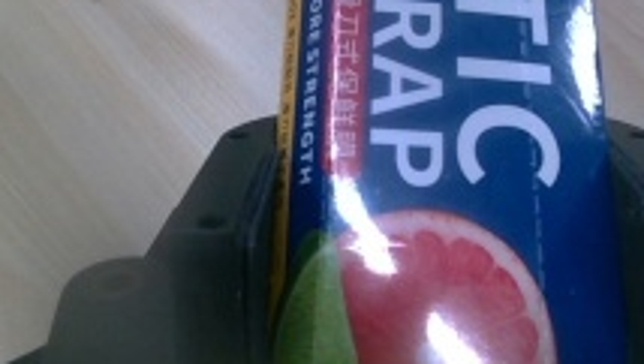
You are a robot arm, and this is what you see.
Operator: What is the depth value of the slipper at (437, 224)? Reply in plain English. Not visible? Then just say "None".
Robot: None
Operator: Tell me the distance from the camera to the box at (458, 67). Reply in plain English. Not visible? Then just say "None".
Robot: The box at (458, 67) is at a depth of 7.8cm.
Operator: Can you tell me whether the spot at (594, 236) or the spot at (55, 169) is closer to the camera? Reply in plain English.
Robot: Between the spot at (594, 236) and the spot at (55, 169), the one closer to the camera is the spot at (594, 236).
